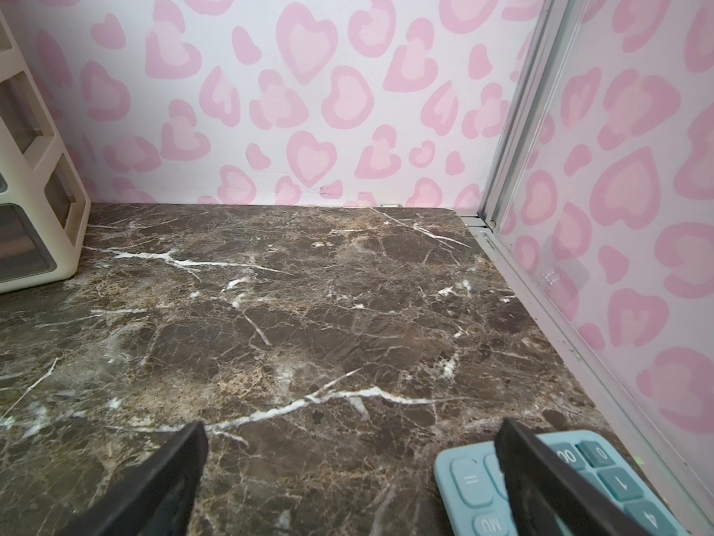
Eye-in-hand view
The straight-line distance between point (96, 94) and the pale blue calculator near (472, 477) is 55.5 centimeters.
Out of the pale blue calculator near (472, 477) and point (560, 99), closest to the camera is the pale blue calculator near (472, 477).
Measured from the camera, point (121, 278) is 29.8 centimeters away.
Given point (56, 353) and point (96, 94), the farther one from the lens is point (96, 94).
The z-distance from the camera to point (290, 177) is 46.5 centimeters.
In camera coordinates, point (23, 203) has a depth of 24.0 centimeters.
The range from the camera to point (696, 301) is 25.9 centimeters.
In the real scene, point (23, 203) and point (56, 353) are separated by 11.9 centimeters, point to point.
